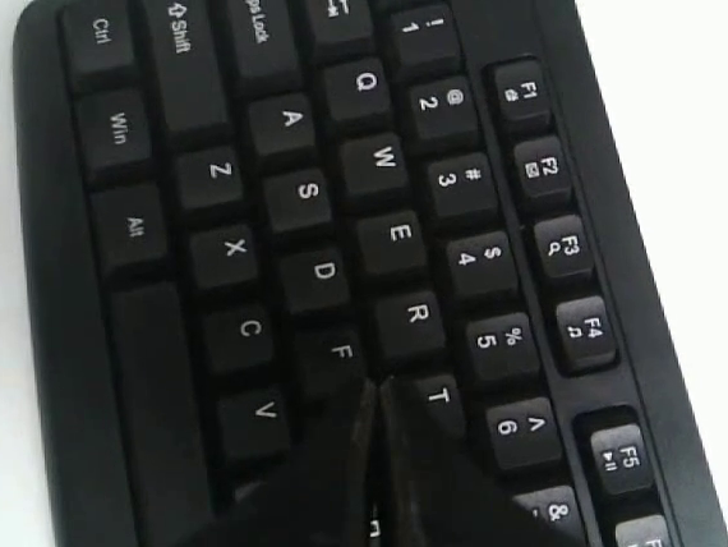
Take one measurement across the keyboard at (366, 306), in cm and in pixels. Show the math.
Physical span ≈ 14.4 cm
Edge pixels: (31, 306), (659, 306)
Apparent span = 659 - 31 = 628 px
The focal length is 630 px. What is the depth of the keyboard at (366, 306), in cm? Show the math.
Depth = focal length · physical span / apparent span = 630 · 14.4 / 628 = 14.4 cm
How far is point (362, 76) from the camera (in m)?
0.149
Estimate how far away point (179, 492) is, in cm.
13.6
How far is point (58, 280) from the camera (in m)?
0.146
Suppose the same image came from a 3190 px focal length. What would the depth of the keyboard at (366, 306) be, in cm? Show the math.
Depth = focal length · physical span / apparent span = 3190 · 14.4 / 628 = 73.1 cm
